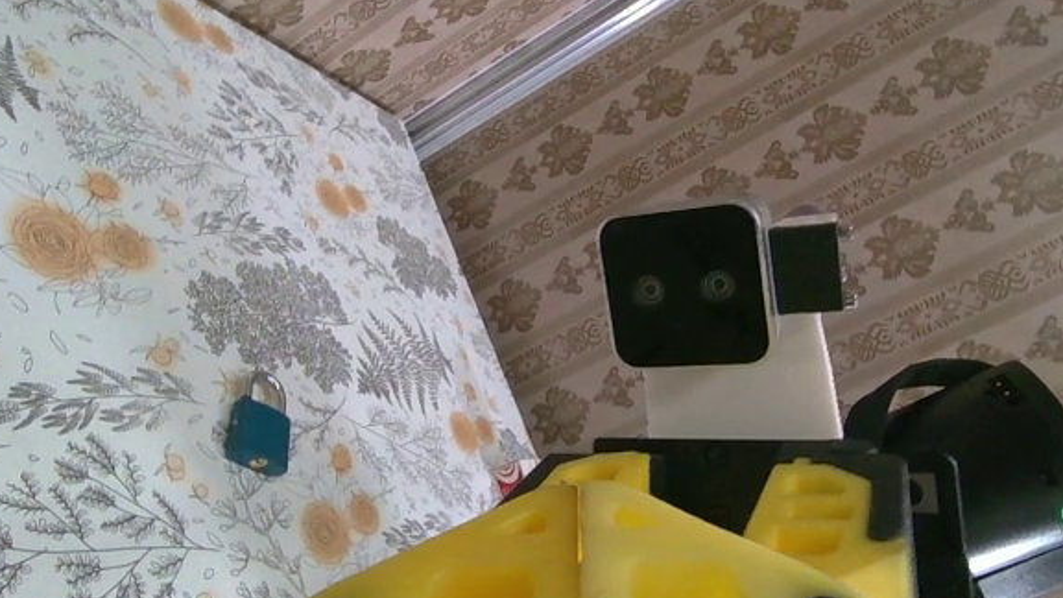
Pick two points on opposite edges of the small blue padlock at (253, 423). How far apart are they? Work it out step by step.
Physical span: about 3.4 cm
Edges: (229, 423), (288, 423)
Apparent span = 288 - 229 = 59 px
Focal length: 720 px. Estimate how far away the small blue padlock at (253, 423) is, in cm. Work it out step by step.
Distance = focal length * physical span / apparent span = 720 * 3.4 / 59 = 41.5 cm
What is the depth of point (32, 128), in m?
0.384
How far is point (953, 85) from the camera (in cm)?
73.6
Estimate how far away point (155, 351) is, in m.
0.387
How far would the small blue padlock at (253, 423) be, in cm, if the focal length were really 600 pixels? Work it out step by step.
Distance = focal length * physical span / apparent span = 600 * 3.4 / 59 = 34.6 cm
